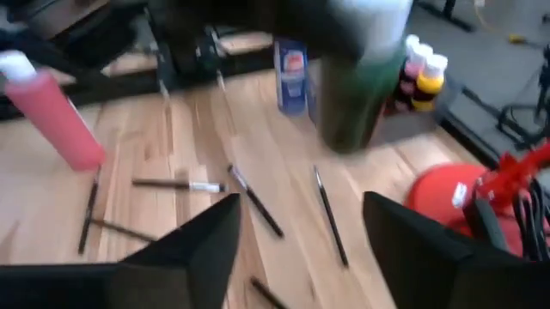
Operator: If this photo were printed on clear film and viewed from the back, would the blue bottle at pixel [290, 56] be on the right or left of the white cap at pixel [18, 69]?
Robot: left
Operator: If the white cap at pixel [18, 69] were dragged vertically to the bottom of the photo, would the bottom-right quarter contain it?
Robot: no
